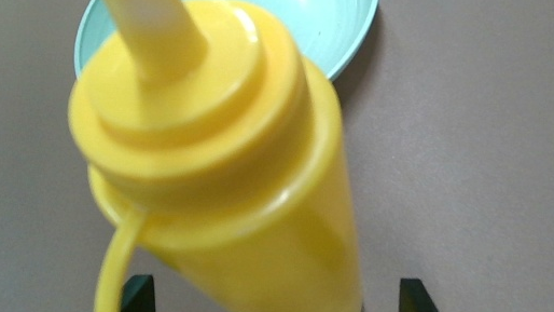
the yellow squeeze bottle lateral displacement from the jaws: 0.6 centimeters left.
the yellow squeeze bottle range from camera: 6.7 centimeters.
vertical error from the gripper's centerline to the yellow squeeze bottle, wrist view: 7.2 centimeters up.
